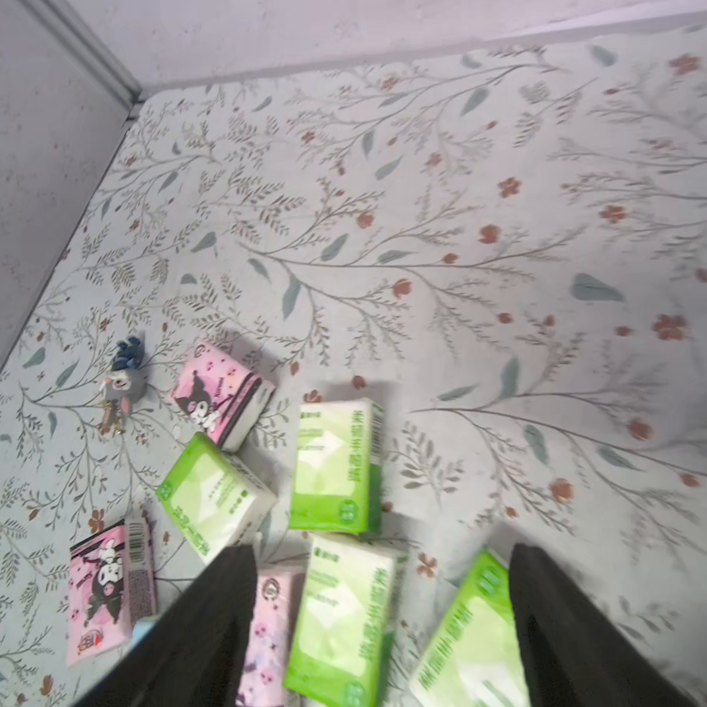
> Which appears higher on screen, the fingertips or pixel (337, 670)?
The fingertips
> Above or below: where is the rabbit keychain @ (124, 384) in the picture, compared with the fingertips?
Above
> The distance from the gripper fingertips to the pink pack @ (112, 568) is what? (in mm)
Roughly 273 mm
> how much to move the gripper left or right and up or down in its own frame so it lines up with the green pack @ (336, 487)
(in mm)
Left by 28 mm; down by 90 mm
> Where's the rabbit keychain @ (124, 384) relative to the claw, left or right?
Left
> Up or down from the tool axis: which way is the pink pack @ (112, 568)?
Down
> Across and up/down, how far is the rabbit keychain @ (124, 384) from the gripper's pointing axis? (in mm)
Left by 221 mm; down by 90 mm
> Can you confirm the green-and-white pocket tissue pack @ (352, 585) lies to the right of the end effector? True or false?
False
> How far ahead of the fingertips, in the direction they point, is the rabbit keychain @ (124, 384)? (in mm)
Roughly 224 mm
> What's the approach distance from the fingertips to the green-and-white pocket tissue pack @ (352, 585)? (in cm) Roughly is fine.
Roughly 8 cm
